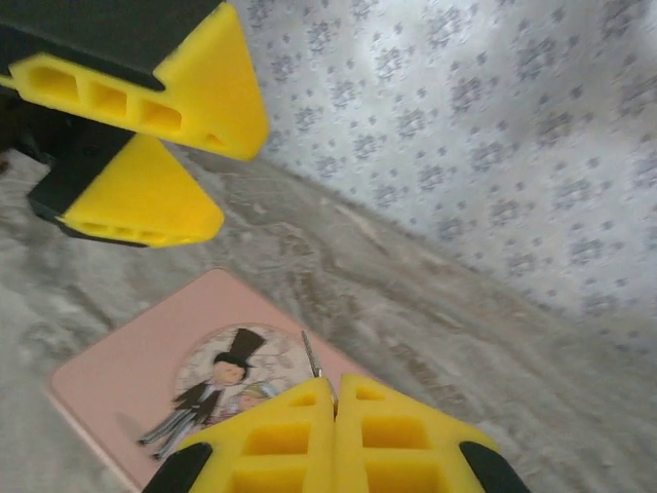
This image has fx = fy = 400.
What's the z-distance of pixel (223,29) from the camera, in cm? 8.5 cm
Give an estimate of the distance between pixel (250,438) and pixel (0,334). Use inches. 18.3 in
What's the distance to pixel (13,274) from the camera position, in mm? 457 mm
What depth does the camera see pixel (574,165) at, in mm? 477 mm
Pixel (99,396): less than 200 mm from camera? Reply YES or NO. NO
